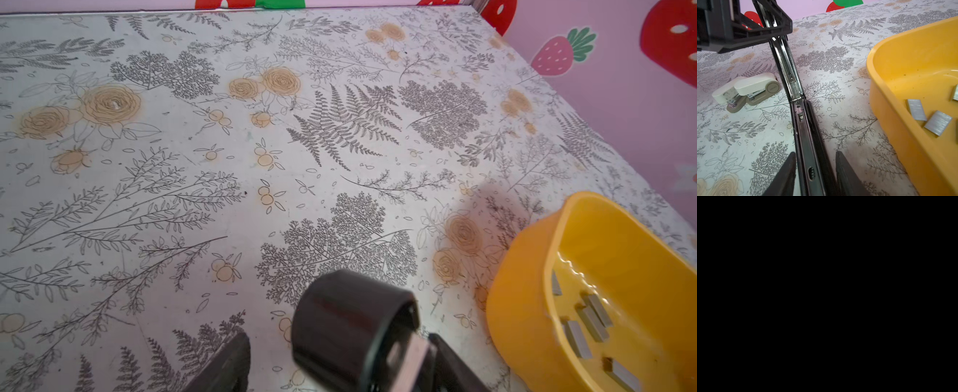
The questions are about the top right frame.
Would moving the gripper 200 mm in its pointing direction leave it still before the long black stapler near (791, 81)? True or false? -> false
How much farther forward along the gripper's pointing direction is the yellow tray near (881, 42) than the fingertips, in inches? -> 2.6 in
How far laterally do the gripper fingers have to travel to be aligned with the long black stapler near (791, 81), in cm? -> left: 3.4 cm
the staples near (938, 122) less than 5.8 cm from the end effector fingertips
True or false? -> false
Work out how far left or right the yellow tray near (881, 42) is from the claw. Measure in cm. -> right: 7.2 cm
